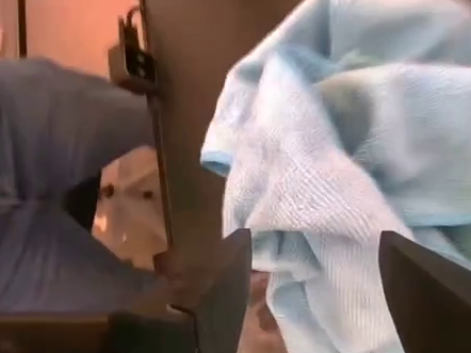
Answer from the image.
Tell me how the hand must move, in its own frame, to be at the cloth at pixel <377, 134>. 3.0 cm to the right / 2.2 cm up / 5.5 cm forward.
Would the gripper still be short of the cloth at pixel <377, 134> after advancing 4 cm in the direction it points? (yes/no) Yes.
